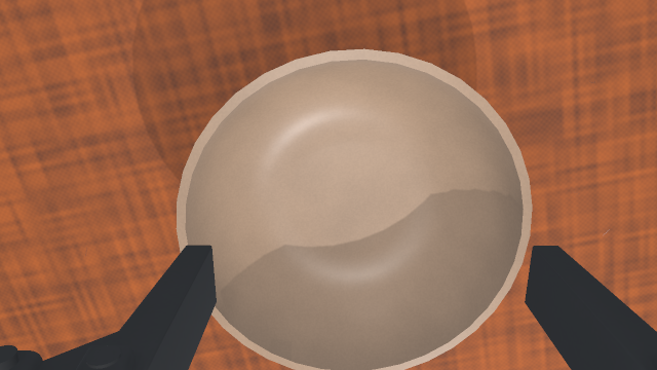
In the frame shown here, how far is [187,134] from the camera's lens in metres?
0.19

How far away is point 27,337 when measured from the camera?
215mm

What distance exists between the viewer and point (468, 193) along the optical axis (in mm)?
184

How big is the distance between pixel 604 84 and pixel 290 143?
0.12 m

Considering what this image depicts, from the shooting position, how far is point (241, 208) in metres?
0.19

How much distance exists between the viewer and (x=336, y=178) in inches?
7.46

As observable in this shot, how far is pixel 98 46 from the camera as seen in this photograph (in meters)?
0.18

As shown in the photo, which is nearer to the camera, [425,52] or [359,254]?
[425,52]

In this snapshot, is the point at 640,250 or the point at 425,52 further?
the point at 640,250

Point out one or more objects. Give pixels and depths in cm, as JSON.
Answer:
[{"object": "bowl", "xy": [356, 211], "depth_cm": 19.4}]

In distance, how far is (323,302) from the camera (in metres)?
0.20

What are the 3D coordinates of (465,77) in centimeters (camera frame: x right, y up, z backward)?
(5.1, 4.0, -18.2)

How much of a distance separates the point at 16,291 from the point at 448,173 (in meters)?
0.18

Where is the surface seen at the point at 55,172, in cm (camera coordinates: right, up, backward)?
(-10.6, 0.5, -19.1)

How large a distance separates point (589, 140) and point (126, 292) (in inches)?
7.78

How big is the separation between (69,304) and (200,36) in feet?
0.42

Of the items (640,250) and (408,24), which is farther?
(640,250)

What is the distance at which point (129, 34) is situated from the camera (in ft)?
0.57
